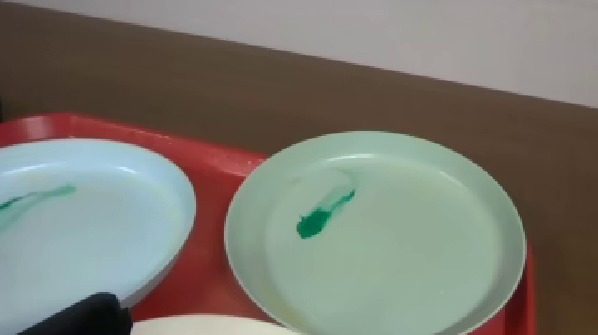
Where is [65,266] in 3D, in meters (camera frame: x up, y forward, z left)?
(-0.058, 0.349, 0.136)

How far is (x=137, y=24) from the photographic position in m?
0.72

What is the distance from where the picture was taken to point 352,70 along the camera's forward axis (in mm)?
623

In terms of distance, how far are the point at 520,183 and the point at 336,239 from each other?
185 mm

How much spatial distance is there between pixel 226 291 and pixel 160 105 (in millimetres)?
256

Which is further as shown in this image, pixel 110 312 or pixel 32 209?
pixel 32 209

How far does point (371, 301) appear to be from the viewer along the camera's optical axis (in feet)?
1.05

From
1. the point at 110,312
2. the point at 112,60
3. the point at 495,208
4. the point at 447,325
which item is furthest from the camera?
the point at 112,60

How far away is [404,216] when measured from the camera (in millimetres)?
371

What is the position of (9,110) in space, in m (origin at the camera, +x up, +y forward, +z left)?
(0.052, 0.518, 0.254)

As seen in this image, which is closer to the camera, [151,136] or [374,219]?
[374,219]

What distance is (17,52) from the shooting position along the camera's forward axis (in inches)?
24.67

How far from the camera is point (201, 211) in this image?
396 millimetres

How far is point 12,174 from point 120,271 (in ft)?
0.43

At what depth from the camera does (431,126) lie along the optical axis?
51.6cm

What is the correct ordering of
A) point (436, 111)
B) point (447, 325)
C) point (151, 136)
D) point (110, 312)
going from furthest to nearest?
point (436, 111), point (151, 136), point (447, 325), point (110, 312)

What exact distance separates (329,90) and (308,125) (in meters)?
0.08

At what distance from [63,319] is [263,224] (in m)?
0.28

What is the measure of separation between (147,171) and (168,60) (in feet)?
0.81

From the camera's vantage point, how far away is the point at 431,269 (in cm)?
33.6

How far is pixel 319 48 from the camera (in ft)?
2.13

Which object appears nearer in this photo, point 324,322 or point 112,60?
point 324,322

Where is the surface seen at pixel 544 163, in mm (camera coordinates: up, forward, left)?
(3, 464, -223)
